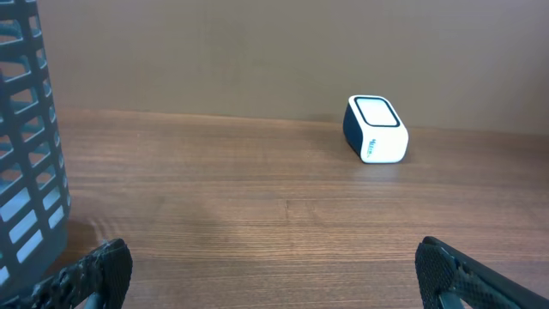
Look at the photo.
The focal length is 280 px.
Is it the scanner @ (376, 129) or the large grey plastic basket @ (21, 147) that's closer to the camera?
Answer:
large grey plastic basket
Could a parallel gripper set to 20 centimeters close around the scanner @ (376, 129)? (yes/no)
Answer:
Yes.
